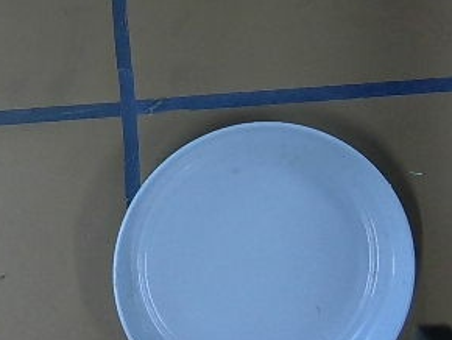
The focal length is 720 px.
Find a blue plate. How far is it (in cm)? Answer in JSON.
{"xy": [265, 267], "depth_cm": 49.9}
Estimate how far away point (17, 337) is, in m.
0.50
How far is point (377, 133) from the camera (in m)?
0.50
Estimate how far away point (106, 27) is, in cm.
48.9
